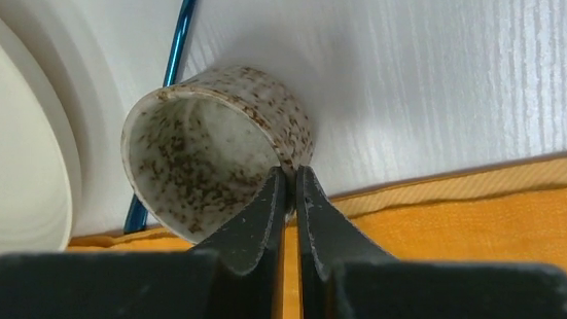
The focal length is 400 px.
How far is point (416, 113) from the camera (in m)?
0.159
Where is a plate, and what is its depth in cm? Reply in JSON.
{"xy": [27, 166], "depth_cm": 22.5}
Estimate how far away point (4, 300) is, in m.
0.031
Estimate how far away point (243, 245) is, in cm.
7.8
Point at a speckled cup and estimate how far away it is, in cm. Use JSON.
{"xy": [203, 140], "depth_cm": 18.4}
